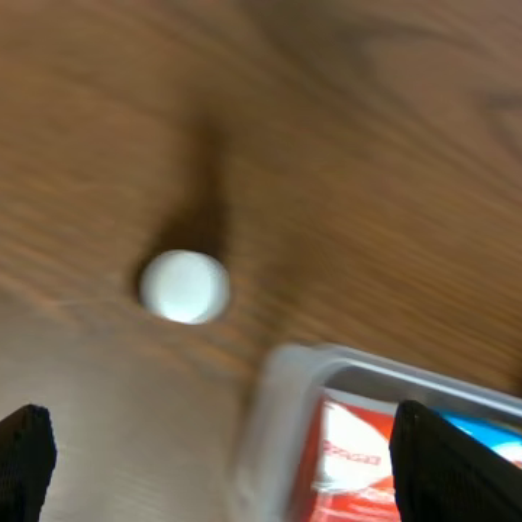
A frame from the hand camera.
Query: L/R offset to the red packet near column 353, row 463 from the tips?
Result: Close to 83 millimeters right.
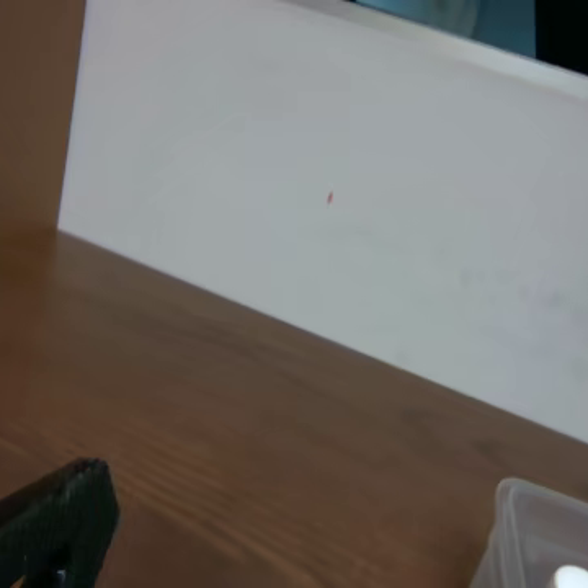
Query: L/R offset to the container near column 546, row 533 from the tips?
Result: Close to 118 millimeters right.
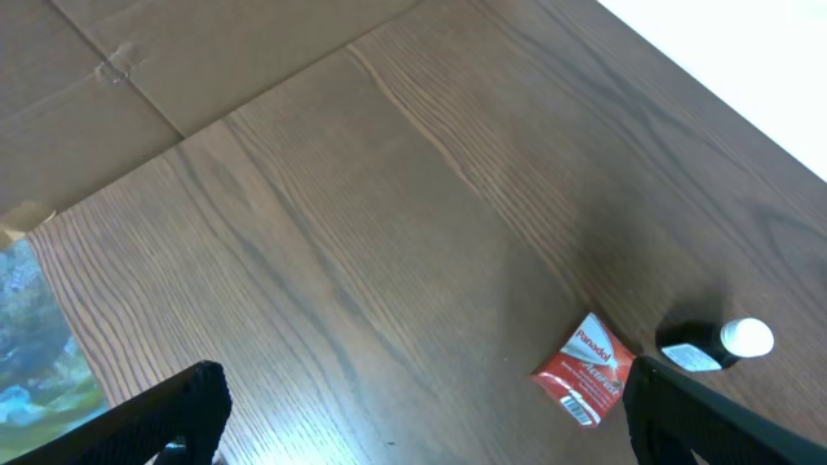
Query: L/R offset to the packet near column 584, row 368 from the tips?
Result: Close to 161 millimeters right.
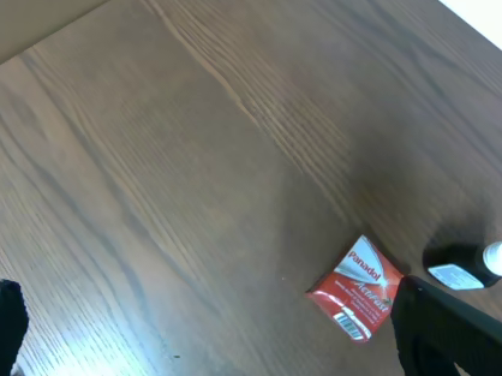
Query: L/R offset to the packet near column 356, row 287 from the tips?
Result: Close to 161 millimeters right.
